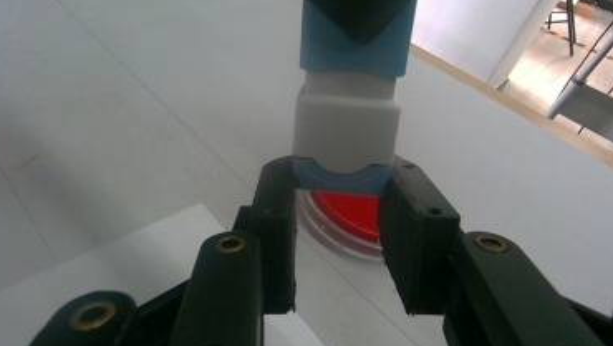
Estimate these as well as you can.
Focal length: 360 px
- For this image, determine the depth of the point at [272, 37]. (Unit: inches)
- roughly 13.7 inches
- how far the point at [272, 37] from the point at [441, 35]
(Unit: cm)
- roughly 146.8 centimetres
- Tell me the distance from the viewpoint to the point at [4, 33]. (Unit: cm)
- roughly 24.0 centimetres
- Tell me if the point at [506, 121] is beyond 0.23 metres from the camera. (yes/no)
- yes
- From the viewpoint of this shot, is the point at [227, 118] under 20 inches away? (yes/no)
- yes
